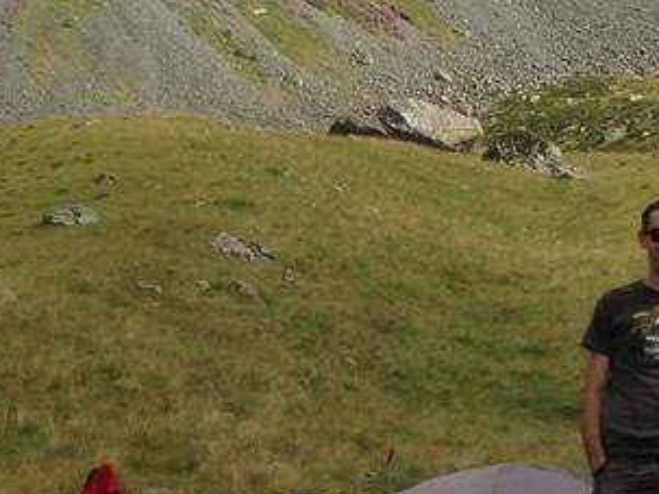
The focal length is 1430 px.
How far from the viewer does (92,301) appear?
134 feet

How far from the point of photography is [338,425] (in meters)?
35.4

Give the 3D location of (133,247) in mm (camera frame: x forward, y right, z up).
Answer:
(45831, -6172, -22)

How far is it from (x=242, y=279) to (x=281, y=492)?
52.5 feet

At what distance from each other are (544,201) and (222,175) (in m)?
16.4

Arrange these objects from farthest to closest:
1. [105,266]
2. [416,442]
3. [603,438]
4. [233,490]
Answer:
[105,266]
[416,442]
[233,490]
[603,438]

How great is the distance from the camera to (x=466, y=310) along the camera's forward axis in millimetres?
46668

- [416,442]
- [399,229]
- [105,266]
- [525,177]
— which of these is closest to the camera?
[416,442]

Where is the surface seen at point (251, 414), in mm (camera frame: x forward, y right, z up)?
(35091, -1902, -4118)

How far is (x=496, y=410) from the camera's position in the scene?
3827 centimetres

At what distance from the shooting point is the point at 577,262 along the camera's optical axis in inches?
2065

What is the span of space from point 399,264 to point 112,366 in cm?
1556

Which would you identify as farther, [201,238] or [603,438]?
[201,238]

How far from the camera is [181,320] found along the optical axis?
40.5m

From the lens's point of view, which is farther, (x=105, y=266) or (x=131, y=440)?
(x=105, y=266)

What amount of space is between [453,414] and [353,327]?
20.3 feet

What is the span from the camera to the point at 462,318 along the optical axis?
45.8 m

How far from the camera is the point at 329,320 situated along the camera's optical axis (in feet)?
141

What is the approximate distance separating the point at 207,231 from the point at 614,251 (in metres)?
16.4

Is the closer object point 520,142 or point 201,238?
point 201,238

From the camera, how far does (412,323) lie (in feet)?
146

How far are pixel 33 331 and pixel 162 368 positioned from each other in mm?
3772

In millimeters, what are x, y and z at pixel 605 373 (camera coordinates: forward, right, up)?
(9778, 1917, -875)
